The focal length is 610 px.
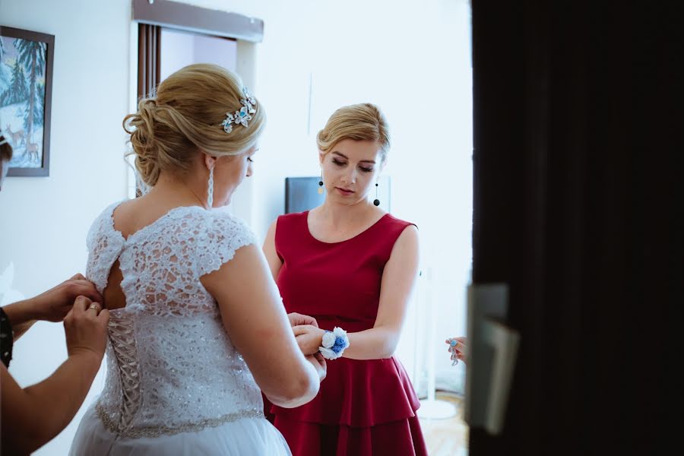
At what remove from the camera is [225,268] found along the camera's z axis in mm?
1066

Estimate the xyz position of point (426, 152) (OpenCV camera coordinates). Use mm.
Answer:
(619, -552, 4492)

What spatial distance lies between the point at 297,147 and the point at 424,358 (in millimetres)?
2014

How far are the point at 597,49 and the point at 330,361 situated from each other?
4.47ft

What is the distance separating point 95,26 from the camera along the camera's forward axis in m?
2.87

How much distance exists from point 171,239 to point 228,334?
205 millimetres

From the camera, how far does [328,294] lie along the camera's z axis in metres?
1.76

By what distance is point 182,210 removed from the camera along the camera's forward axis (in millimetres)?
1126

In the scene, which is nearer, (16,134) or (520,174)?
(520,174)

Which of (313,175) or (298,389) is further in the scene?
(313,175)

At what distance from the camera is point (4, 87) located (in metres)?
2.50

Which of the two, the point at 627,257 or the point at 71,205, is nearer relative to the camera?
the point at 627,257

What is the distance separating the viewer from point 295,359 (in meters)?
1.14

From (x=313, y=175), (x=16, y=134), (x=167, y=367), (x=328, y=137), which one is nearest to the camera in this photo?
(x=167, y=367)

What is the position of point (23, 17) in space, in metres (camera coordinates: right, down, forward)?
(-1.33, -0.88, 2.58)

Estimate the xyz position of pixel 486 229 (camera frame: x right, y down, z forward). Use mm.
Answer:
(141, 2, 597)

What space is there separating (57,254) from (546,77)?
2632mm

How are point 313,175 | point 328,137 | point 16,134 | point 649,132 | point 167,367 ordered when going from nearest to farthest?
point 649,132 → point 167,367 → point 328,137 → point 16,134 → point 313,175

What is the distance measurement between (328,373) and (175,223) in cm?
82

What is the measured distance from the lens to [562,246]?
575 mm

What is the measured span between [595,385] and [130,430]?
894mm

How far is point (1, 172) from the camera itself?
100 cm

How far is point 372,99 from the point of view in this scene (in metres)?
4.32
